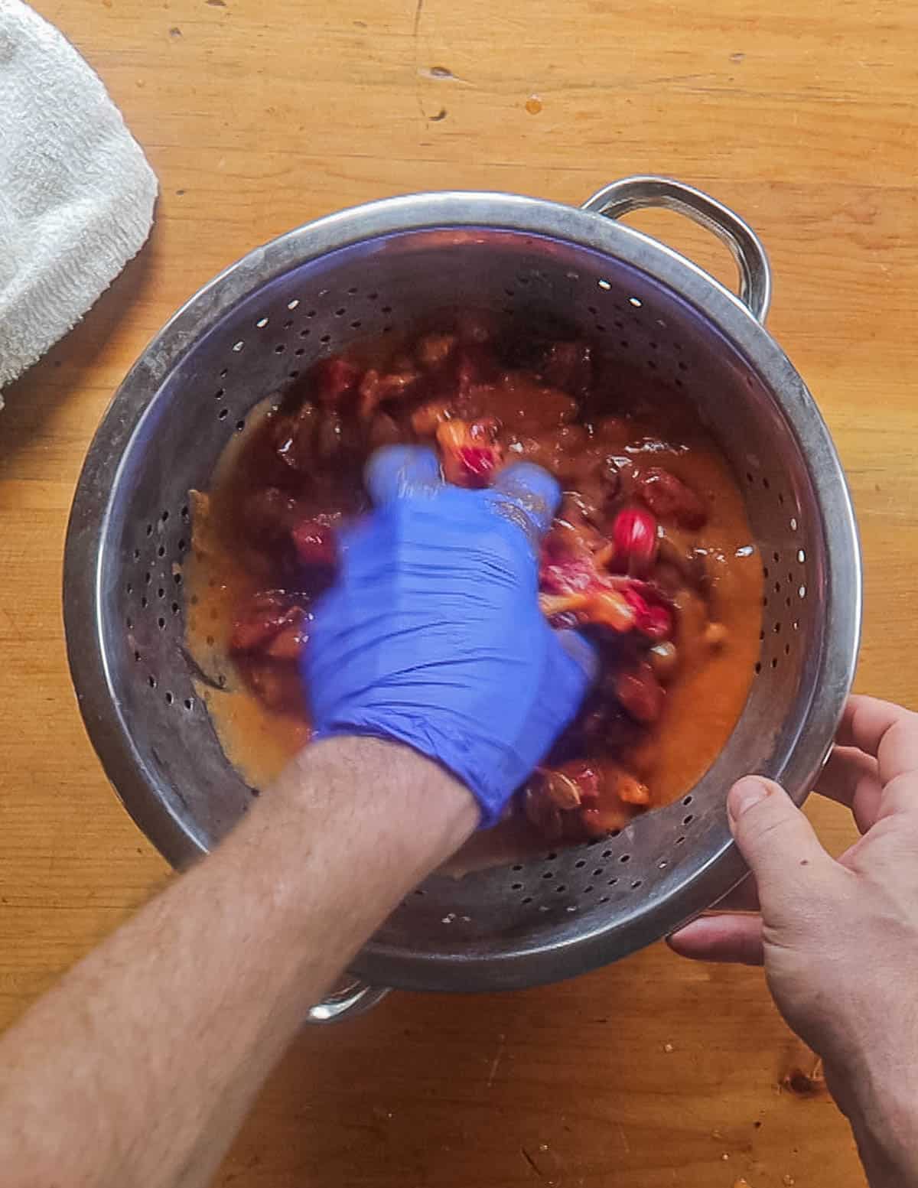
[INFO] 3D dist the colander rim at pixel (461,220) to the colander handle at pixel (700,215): 9.0 centimeters.
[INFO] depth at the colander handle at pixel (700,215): 58.9 centimeters.
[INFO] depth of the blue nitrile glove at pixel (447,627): 58.3 centimeters.
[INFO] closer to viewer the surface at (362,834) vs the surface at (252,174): The surface at (362,834).
